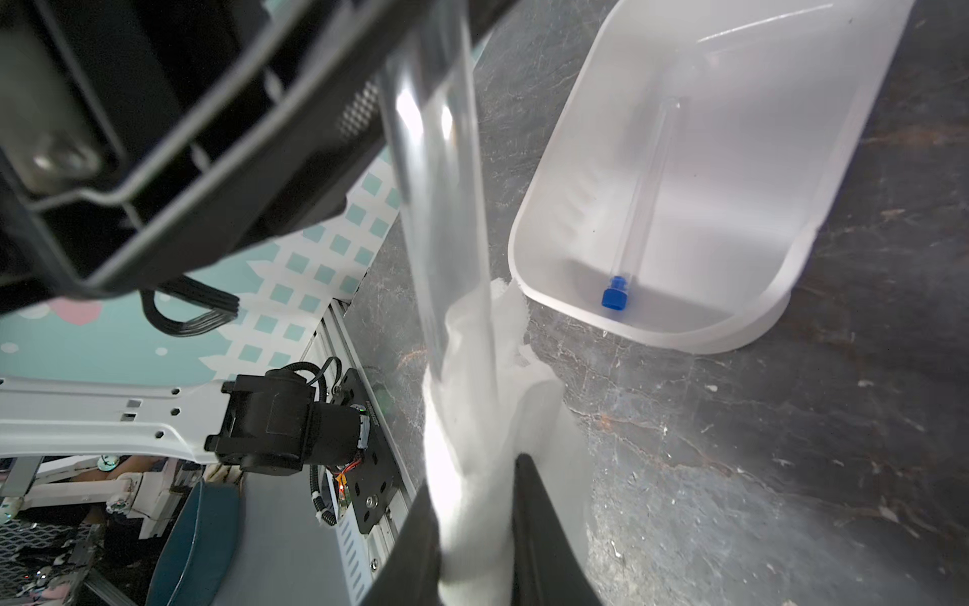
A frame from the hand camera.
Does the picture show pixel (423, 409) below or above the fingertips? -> above
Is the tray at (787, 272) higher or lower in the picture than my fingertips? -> higher
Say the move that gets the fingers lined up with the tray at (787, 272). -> right 122 millimetres; up 35 millimetres
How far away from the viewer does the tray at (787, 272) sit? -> 134 millimetres
